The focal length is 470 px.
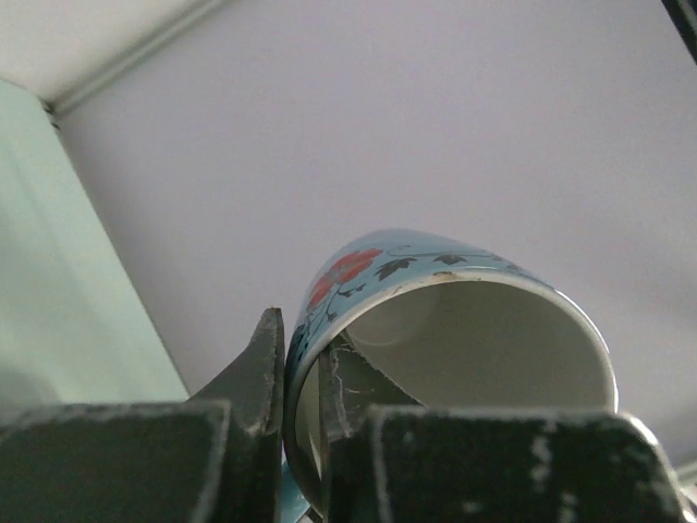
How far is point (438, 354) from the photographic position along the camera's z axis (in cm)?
17.6

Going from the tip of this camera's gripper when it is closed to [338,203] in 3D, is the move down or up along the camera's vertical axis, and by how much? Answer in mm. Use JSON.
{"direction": "up", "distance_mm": 117}

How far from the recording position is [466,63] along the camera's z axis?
30.13 inches

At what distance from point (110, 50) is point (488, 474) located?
0.93 metres

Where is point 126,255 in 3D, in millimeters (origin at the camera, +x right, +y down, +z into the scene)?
(-409, -11, 834)

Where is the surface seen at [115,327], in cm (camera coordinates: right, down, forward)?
(-34.4, 9.8, 66.6)

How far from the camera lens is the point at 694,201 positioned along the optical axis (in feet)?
2.46

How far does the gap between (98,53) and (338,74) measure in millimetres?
408

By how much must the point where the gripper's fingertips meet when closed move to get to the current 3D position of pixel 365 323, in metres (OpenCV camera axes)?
(0.020, 0.007, 0.041)

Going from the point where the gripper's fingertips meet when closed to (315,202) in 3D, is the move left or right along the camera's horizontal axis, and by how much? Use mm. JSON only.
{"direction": "left", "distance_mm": 44}

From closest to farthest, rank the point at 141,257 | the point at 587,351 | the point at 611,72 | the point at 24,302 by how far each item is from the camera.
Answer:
the point at 587,351
the point at 24,302
the point at 611,72
the point at 141,257

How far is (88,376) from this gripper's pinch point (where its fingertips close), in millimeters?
539

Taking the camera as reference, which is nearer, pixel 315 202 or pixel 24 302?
pixel 24 302

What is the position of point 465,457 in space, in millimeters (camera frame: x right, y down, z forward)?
(8, 13, 33)

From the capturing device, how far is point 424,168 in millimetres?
780

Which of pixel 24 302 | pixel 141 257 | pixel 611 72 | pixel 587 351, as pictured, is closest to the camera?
pixel 587 351

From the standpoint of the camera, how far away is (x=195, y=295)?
0.83 m

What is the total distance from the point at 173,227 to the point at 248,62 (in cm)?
31.6

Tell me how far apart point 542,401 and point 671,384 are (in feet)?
2.59

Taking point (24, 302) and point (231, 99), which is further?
point (231, 99)

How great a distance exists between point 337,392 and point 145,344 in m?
0.72

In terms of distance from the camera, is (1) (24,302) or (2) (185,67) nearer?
(1) (24,302)

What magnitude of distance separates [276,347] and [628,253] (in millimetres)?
799

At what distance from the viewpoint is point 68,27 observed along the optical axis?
67.1 centimetres

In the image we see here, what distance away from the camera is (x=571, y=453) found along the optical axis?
33 millimetres

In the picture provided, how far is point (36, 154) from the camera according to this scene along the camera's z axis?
2.244 feet

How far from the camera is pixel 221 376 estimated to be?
0.09 metres
